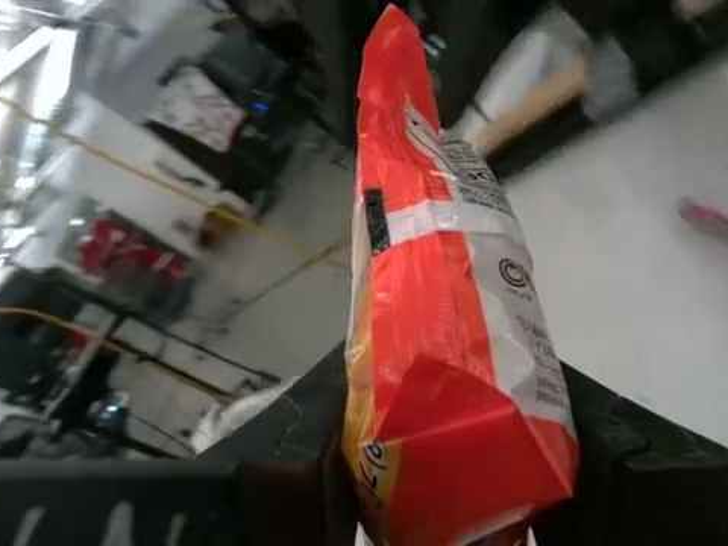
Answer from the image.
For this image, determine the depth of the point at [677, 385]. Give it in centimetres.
Its depth is about 29.5 centimetres.
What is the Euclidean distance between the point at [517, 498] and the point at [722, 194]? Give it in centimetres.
They're about 33.0 centimetres apart.
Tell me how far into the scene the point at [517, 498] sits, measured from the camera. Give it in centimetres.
Looks like 5.9 centimetres.
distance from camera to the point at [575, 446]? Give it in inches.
Somewhere near 2.4 inches.
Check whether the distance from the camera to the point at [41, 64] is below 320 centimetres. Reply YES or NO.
NO
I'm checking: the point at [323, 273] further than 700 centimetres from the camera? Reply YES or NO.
NO
